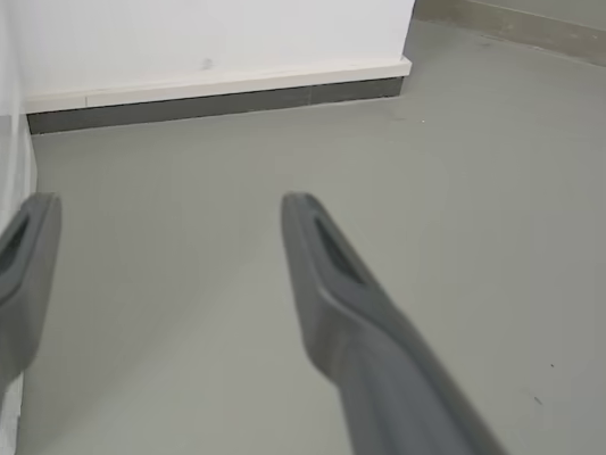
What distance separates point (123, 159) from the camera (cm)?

89.2 cm

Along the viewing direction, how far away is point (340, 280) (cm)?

9.5 cm

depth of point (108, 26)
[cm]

83.4 cm

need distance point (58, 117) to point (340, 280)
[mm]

943 mm

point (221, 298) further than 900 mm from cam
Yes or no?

no

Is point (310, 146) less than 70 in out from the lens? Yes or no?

yes

